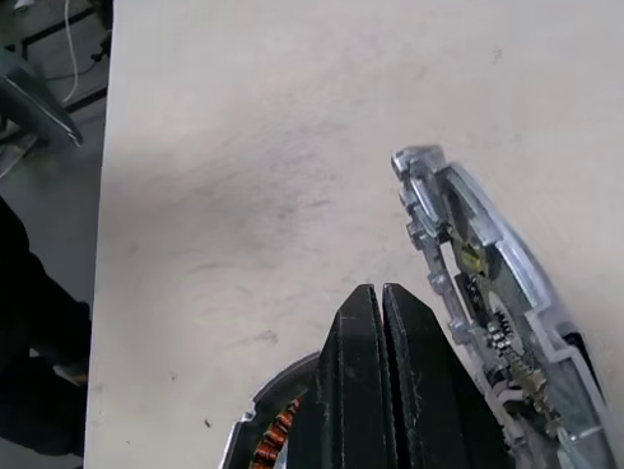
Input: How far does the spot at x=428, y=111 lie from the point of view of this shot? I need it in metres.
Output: Looks like 0.279 metres.
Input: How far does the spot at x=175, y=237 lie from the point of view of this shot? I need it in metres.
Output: Looks like 0.272 metres.
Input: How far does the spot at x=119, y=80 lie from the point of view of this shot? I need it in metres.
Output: Looks like 0.416 metres.
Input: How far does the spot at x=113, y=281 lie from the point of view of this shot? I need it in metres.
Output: Looks like 0.263 metres.
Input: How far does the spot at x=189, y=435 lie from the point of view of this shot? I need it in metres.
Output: Looks like 0.193 metres.
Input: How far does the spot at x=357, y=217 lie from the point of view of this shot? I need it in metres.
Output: Looks like 0.245 metres.
